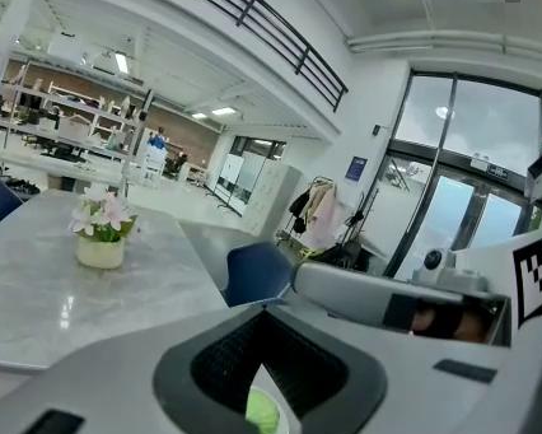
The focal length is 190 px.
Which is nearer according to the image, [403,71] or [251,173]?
[403,71]

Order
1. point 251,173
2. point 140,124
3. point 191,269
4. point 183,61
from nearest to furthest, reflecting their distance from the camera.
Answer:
point 191,269
point 140,124
point 183,61
point 251,173

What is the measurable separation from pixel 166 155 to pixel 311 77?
156.16 inches

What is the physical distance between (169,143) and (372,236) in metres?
5.69

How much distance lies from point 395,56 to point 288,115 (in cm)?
264.6

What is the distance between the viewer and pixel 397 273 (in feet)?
9.09

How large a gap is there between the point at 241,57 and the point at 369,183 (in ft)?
9.10

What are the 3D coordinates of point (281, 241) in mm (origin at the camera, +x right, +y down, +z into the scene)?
(221, 494, 3892)

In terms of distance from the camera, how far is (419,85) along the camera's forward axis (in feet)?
9.03

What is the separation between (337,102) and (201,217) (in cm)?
374.9

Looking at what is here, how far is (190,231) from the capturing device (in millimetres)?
2988

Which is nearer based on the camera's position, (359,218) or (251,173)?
(359,218)

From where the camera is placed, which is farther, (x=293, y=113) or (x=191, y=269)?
(x=293, y=113)

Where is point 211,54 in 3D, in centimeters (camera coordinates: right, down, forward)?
(-73.2, -207.7, 193.2)

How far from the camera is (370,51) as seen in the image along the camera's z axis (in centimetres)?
322.1

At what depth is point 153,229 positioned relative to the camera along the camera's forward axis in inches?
27.83

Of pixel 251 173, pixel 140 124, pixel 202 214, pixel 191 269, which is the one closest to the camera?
pixel 191 269

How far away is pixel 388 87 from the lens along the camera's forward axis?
296.4cm

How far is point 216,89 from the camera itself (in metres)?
3.58

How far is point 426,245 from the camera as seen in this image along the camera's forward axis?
2.56 metres

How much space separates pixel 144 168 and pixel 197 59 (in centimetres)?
303.2

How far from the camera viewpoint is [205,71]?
291.4cm

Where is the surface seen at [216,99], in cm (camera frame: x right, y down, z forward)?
(-122.1, -269.3, 389.5)
